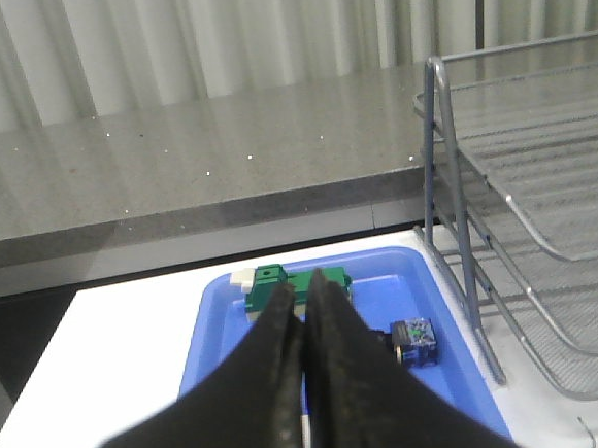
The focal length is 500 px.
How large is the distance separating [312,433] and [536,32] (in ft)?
4.405

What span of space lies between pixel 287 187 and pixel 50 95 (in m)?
0.817

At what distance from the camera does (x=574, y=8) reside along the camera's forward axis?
1.201 m

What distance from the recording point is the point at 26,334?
2.354ft

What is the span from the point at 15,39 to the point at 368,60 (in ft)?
2.634

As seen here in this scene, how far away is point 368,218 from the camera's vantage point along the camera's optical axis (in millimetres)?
688

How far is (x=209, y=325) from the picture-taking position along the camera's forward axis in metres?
0.550

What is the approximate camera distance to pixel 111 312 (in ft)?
2.112

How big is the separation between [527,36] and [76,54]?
3.519 ft

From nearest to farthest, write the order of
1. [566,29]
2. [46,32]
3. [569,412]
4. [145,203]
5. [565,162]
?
[569,412], [565,162], [145,203], [46,32], [566,29]

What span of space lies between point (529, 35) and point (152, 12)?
894 millimetres

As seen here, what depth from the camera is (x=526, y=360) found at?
1.527 feet

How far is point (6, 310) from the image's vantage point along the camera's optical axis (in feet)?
2.316

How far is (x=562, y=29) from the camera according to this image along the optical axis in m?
1.227

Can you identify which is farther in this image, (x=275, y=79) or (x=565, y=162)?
(x=275, y=79)

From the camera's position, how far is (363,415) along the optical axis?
0.219 feet

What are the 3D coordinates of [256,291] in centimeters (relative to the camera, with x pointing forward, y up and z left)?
(55.6, -7.4, 4.7)

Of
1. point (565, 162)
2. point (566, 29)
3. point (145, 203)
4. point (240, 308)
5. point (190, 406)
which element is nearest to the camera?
point (190, 406)

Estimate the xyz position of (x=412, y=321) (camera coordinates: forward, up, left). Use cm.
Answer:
(48.9, -9.4, -11.0)

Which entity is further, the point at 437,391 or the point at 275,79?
the point at 275,79

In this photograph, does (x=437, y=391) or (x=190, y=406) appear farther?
(x=437, y=391)

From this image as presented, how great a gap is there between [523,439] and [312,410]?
14.51 inches

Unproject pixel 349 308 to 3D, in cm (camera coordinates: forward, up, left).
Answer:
(10.5, -1.7, -1.0)
